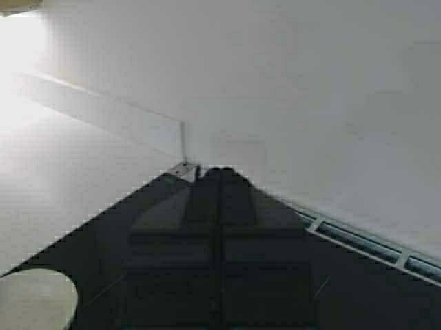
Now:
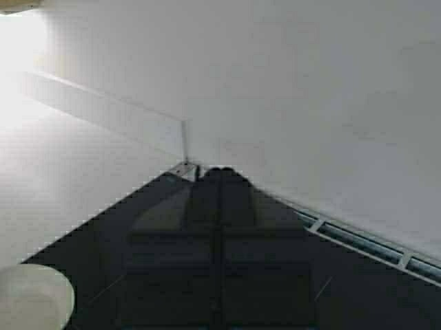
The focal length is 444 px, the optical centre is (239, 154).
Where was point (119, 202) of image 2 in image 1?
[119, 202]
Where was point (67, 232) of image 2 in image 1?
[68, 232]
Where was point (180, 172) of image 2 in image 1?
[180, 172]
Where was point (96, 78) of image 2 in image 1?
[96, 79]
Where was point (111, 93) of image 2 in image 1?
[111, 94]
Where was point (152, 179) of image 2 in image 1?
[152, 179]
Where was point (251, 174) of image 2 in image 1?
[251, 174]
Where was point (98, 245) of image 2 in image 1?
[98, 245]
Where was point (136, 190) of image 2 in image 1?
[136, 190]
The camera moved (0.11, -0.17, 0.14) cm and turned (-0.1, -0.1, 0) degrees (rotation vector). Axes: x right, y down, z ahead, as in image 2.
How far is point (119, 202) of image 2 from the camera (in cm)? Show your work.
Same point in image 1: (119, 202)
Lens distortion: small
With the camera's turn undone = (119, 202) rotated by (0.1, 0.1, 0) degrees = (120, 201)
Disparity in x = 120 - 119 = 1 px, too small to triangulate
Depth ≈ 90.4 cm
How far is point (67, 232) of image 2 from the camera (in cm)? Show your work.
Same point in image 1: (68, 232)
Lens distortion: small
With the camera's turn undone = (68, 232) rotated by (0.1, 0.1, 0) degrees = (69, 231)
Disparity in x = 69 - 67 = 2 px, too small to triangulate
Depth ≈ 82.3 cm
